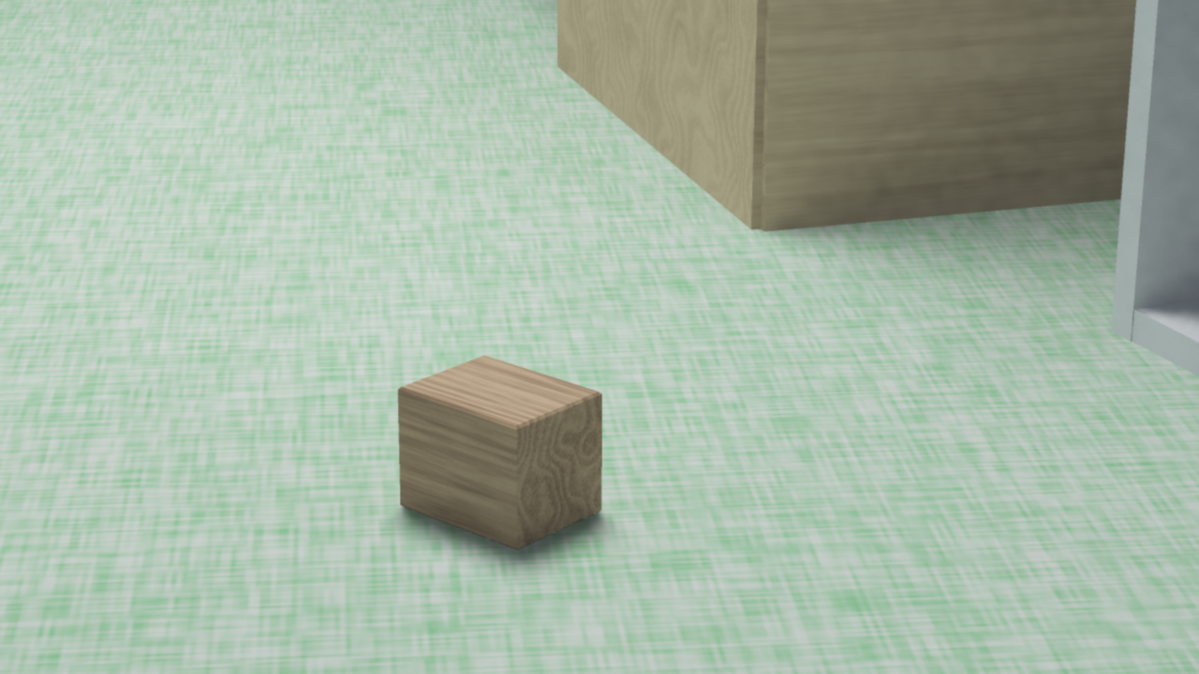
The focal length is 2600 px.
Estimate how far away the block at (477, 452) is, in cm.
69.5
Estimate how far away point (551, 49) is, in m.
1.190
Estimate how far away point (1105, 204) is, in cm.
96.7
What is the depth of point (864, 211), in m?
0.943
